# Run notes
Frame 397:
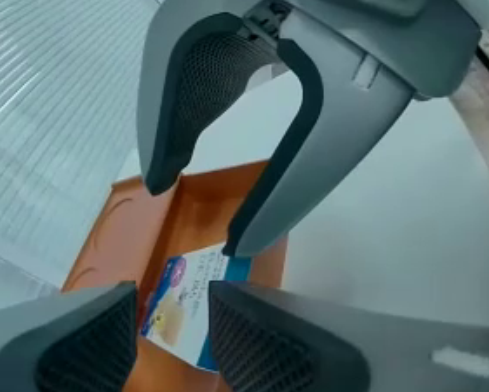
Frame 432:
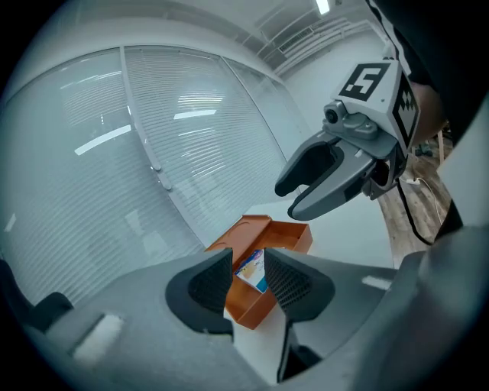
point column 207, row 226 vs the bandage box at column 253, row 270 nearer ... the bandage box at column 253, row 270
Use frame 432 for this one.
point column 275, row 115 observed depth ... 1293 mm
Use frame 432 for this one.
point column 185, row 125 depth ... 541 mm
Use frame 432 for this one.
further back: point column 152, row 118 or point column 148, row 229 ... point column 152, row 118
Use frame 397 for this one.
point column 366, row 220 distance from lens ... 245 mm
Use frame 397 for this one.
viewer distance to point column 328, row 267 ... 236 mm
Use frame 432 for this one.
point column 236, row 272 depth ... 243 mm
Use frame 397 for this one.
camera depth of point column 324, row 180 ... 116 mm
